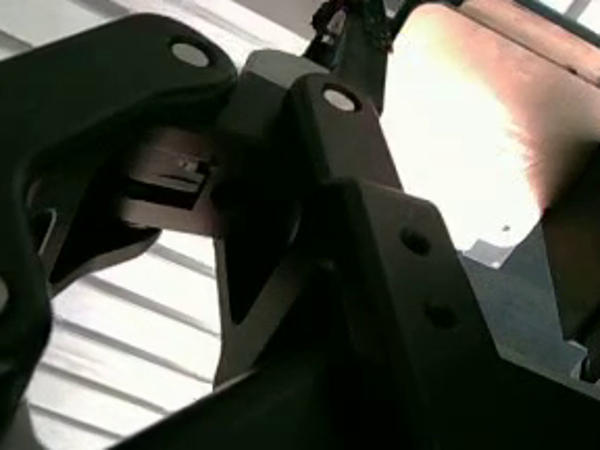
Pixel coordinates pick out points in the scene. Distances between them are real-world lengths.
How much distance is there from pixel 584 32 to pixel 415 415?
91mm

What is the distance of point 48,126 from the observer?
0.297ft

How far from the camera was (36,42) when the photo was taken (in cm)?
39.6

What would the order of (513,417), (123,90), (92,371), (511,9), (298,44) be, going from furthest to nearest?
1. (92,371)
2. (298,44)
3. (511,9)
4. (123,90)
5. (513,417)

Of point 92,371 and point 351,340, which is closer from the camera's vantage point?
point 351,340

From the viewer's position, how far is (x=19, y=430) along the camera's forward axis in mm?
75

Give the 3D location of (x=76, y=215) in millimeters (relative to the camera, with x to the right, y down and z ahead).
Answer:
(-28, -1, 109)

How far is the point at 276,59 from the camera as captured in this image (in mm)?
126

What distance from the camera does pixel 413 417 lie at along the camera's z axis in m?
0.070

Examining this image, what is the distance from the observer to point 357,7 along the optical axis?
0.144 m

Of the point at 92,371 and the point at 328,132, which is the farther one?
the point at 92,371

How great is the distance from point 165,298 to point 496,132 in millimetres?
363

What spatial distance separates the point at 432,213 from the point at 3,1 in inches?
13.34

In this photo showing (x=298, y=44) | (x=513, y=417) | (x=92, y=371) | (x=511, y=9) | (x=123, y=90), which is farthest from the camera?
(x=92, y=371)

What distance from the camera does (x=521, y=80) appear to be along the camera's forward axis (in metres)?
0.138

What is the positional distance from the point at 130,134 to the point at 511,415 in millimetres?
55

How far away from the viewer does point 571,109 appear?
0.141m

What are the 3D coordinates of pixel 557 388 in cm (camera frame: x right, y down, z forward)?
(2.8, 1.8, 8.9)

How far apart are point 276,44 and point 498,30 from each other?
25.8cm

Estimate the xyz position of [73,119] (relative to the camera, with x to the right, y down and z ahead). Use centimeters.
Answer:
(-2.4, -1.1, 9.2)

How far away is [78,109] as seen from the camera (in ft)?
0.309

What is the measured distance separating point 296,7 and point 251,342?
28.2cm
